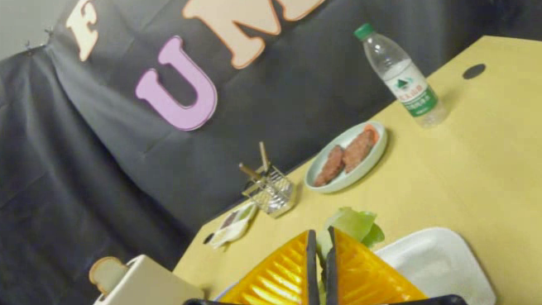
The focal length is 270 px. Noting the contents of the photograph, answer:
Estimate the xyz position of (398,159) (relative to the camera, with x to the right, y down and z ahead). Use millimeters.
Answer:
(225, 19, 447)

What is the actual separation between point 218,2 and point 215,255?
2.854 feet

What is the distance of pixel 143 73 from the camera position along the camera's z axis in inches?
37.19

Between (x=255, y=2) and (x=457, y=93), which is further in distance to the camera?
(x=255, y=2)

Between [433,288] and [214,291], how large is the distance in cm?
47.8

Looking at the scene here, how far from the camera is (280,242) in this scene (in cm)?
52.1

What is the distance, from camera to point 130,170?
1118mm

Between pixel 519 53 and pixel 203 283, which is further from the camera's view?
pixel 203 283

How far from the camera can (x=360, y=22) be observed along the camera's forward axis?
66.5 cm

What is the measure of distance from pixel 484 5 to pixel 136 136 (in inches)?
53.55

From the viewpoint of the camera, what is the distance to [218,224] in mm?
938

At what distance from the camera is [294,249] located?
0.408 ft

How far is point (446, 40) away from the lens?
1.886ft

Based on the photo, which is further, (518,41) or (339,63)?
(339,63)

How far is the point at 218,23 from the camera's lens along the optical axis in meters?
0.777

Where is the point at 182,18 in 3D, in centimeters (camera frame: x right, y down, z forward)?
(-33.4, -51.2, 80.2)

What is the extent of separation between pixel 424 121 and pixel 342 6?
1.589 feet
